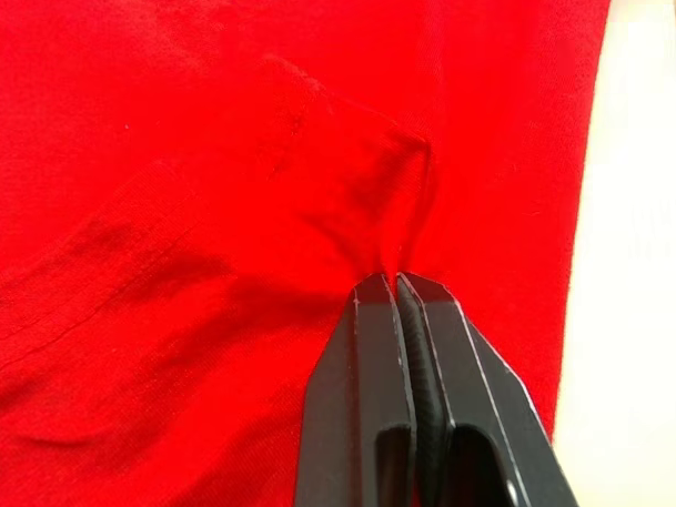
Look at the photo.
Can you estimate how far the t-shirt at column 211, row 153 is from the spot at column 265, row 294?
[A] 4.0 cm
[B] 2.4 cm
[A] 4.0 cm
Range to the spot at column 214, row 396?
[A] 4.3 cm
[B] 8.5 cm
[B] 8.5 cm
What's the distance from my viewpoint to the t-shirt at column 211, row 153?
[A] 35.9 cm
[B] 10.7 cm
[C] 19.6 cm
[B] 10.7 cm
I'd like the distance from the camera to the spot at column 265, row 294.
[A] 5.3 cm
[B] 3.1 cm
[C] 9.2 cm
[C] 9.2 cm
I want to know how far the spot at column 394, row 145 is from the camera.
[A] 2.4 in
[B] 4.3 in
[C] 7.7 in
[B] 4.3 in
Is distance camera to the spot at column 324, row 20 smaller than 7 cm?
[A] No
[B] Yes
[A] No
